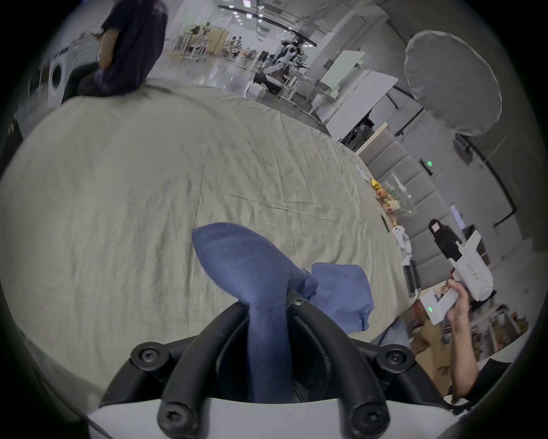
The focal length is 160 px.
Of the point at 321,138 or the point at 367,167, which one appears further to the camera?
the point at 367,167

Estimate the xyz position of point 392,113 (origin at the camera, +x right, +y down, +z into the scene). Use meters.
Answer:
(5.619, -5.060, 5.290)

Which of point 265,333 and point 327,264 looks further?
point 327,264

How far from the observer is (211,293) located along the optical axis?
0.723 feet

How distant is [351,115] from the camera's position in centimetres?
236.0

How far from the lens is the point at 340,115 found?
106.19 inches

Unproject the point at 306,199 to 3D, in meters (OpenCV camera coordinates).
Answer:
(0.091, -0.060, 0.458)

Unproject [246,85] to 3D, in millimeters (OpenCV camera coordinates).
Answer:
(-590, -2852, 2650)

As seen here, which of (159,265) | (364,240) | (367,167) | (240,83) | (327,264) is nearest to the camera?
(159,265)

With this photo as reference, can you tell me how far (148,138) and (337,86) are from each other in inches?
157.66

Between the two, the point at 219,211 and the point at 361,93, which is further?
the point at 361,93

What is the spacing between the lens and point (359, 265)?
16.93 inches

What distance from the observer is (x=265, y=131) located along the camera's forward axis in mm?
582

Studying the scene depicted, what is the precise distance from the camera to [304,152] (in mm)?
638

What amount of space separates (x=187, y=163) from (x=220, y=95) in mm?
558

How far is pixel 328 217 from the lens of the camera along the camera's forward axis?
1.540 feet

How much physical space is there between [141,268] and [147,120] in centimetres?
42.5

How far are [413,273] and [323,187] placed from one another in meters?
0.667

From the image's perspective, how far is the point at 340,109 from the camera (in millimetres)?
2706

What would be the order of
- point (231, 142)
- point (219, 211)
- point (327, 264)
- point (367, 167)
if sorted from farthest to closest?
point (367, 167) > point (231, 142) > point (327, 264) > point (219, 211)

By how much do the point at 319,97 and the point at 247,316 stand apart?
4.820 m

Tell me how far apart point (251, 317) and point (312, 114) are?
4.477 metres

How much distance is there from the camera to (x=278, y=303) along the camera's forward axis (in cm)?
8.8
